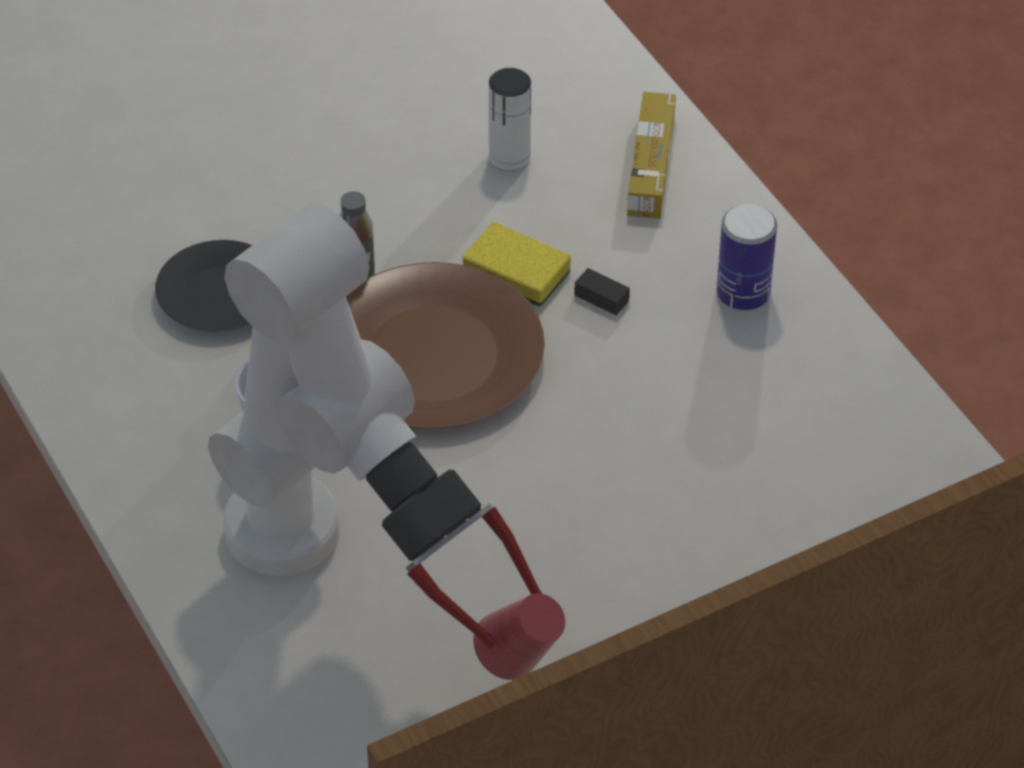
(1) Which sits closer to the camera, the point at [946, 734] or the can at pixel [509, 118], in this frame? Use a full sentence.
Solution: When the point at [946, 734] and the can at pixel [509, 118] are compared by distance to the camera, the closer is the point at [946, 734].
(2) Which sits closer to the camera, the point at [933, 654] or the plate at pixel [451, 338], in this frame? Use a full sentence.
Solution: When the point at [933, 654] and the plate at pixel [451, 338] are compared by distance to the camera, the closer is the point at [933, 654].
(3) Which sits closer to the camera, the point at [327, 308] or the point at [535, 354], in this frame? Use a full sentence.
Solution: When the point at [327, 308] and the point at [535, 354] are compared by distance to the camera, the closer is the point at [327, 308].
